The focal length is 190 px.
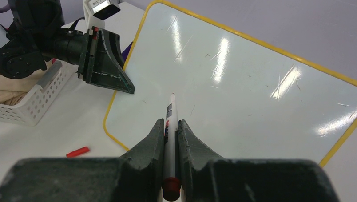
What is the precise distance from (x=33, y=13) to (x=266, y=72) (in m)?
0.37

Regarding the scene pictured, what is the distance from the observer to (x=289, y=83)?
0.26m

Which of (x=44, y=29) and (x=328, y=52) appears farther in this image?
(x=328, y=52)

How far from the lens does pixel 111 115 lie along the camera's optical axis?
38.3 centimetres

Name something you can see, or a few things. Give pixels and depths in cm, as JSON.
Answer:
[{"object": "white marker", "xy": [170, 108], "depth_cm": 18.0}, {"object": "white perforated basket", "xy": [28, 102], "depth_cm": 37.6}]

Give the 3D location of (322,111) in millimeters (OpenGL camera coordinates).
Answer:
(186, -14, -251)

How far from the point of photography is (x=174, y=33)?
31.6cm

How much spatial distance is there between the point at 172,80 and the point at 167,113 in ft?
0.52

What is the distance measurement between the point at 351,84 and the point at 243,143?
152mm

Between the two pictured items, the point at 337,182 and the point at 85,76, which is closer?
the point at 85,76

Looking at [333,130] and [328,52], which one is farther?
[328,52]

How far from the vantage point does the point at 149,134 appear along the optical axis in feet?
0.36

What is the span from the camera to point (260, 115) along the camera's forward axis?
0.28 m

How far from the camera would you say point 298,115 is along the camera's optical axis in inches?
10.30

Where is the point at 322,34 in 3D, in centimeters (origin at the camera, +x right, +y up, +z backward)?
(38.6, 17.8, -52.1)

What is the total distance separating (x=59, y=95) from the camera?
0.48 meters

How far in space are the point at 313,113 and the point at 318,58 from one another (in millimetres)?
401

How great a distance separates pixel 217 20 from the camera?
0.66 meters
